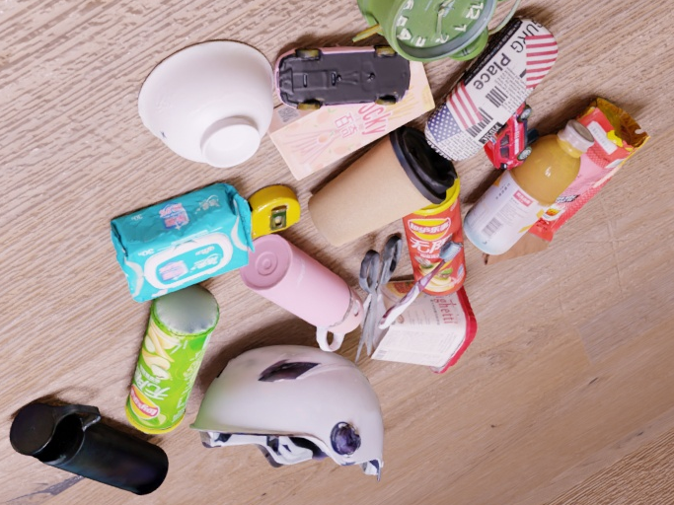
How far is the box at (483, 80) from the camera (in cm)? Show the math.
Edge pixels: (543, 26), (440, 155)
Real span parallel to the image plane ≈ 16.4 cm
Apparent span = √((543 - 440)² + (155 - 26)²) = 165 px
Focal length ≈ 910 px
Depth = focal length · real span / apparent span = 910 · 16.4 / 165 = 90.4 cm
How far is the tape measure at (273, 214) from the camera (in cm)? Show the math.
Edge pixels: (250, 218), (300, 204)
Real span parallel to the image plane ≈ 5.3 cm
Apparent span = √((300 - 250)² + (218 - 204)²) = 52 px
Depth = focal length · real span / apparent span = 910 · 5.3 / 52 = 92.8 cm
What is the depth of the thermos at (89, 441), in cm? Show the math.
Edge pixels: (14, 414), (168, 469)
Real span parallel to the image plane ≈ 20.0 cm
Apparent span = √((168 - 14)² + (469 - 414)²) = 164 px
Depth = focal length · real span / apparent span = 910 · 20.0 / 164 = 111.0 cm
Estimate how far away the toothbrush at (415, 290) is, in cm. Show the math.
Edge pixels: (459, 242), (378, 328)
Real span parallel to the image plane ≈ 14.0 cm
Apparent span = √((459 - 378)² + (328 - 242)²) = 118 px
Depth = focal length · real span / apparent span = 910 · 14.0 / 118 = 108.0 cm
